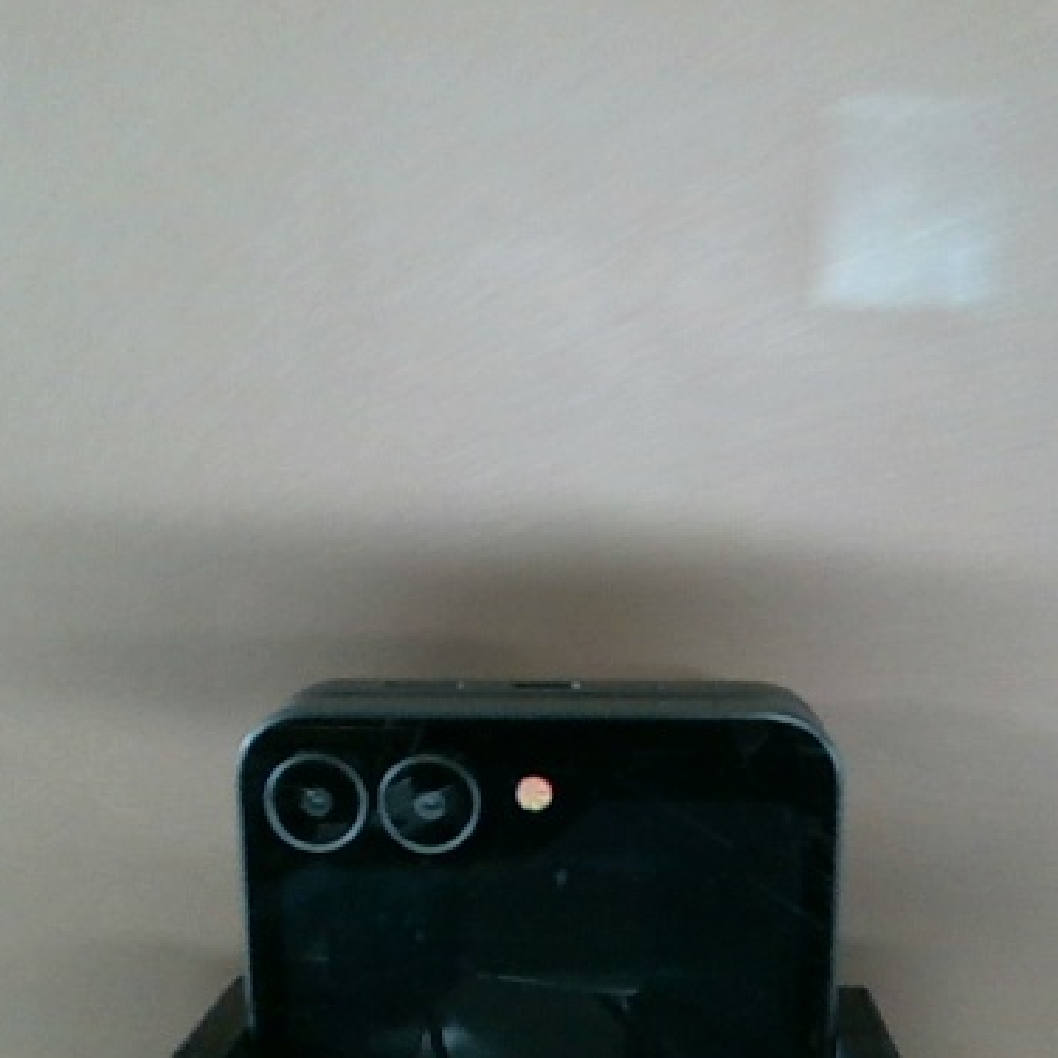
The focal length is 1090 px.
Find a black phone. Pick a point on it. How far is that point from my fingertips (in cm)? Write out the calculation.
Where the fingertips would meet: pixel (551, 1024), depth ≈ 16.4 cm
Black phone: pixel (544, 901), depth ≈ 12.8 cm
Forward = object depth - fingertip depth = 12.8 - 16.4 = -3.6 cm
Right of the fingertips ≈ 0.2 cm
Down from the fingertips ≈ -2.8 cm
Straight-line distance = √(forward² + right² + down²) = √((-3.6)² + 0.2² + (-2.8)²) = 4.6 cm
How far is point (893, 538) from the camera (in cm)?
16.7
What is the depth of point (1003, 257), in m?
0.160
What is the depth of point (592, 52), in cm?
15.6
